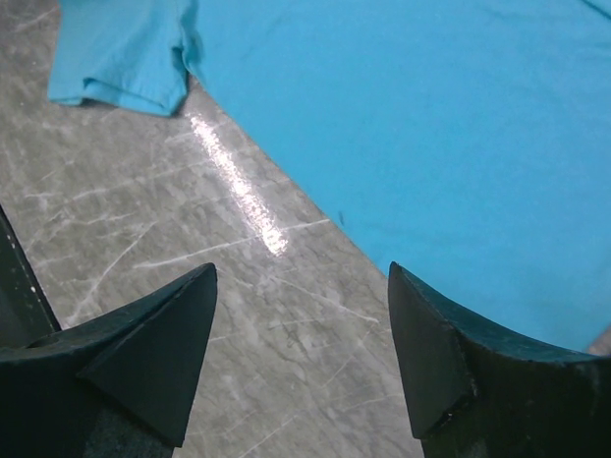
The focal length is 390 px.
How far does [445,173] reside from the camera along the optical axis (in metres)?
0.282

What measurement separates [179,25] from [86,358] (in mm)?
358

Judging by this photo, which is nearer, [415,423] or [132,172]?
[415,423]

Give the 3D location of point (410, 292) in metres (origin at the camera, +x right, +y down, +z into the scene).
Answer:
(0.031, 0.019, 0.114)

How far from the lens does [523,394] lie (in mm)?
52

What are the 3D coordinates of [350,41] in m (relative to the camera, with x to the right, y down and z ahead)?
(0.036, -0.149, 0.304)

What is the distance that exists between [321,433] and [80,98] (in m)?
0.383

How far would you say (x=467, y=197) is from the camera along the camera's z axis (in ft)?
0.908

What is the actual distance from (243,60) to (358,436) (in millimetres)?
320

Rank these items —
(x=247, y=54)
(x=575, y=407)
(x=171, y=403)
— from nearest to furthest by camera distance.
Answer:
(x=575, y=407), (x=171, y=403), (x=247, y=54)

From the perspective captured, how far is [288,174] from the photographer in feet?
1.039

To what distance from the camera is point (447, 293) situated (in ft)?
0.914

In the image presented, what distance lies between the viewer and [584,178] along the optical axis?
255 mm

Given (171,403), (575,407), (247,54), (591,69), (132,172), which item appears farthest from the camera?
(132,172)

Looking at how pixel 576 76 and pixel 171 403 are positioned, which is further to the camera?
pixel 576 76

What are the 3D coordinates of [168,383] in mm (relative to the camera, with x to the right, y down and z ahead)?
(-36, 41, 103)

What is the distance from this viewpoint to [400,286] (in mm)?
126

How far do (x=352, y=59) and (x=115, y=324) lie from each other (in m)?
0.278

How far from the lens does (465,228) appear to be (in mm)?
276

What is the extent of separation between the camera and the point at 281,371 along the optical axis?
31.3 centimetres

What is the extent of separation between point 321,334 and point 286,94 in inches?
7.73

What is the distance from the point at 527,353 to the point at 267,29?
330 millimetres

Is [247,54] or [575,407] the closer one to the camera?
[575,407]
